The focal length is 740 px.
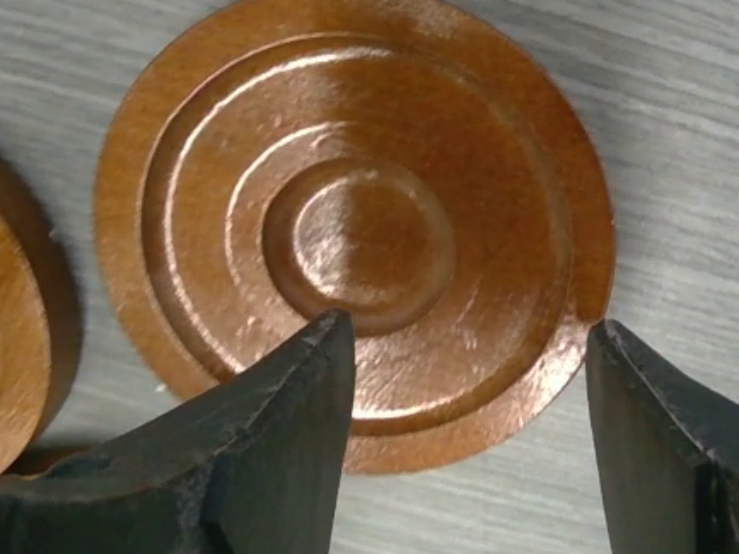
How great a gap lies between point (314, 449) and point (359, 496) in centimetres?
8.0

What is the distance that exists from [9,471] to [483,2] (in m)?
0.164

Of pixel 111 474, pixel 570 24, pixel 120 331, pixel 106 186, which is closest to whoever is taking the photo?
pixel 111 474

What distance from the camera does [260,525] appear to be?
92 mm

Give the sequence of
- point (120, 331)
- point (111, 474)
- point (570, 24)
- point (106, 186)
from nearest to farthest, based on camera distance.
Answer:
1. point (111, 474)
2. point (570, 24)
3. point (106, 186)
4. point (120, 331)

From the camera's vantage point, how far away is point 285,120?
15.2 centimetres

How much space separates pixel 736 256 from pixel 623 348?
56 millimetres

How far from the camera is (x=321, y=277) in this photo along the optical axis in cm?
16.6

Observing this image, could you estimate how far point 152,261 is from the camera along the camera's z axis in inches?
6.54

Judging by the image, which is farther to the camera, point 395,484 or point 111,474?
point 395,484

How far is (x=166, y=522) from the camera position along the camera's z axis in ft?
0.218

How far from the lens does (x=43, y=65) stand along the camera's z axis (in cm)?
16.3

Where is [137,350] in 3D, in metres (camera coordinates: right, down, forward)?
(-0.051, 0.016, 0.175)

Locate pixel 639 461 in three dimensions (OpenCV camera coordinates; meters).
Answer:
(0.036, 0.025, 0.095)

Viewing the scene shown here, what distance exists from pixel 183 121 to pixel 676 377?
107 millimetres

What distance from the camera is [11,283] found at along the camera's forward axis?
6.73 inches

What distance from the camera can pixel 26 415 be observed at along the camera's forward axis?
185 millimetres

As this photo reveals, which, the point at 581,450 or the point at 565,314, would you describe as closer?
the point at 565,314

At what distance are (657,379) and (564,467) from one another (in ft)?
0.284

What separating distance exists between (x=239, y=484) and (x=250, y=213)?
0.085 metres

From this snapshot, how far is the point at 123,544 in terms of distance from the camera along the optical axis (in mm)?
59

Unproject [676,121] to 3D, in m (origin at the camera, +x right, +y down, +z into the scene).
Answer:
(0.064, -0.032, 0.144)

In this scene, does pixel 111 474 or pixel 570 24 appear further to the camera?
pixel 570 24
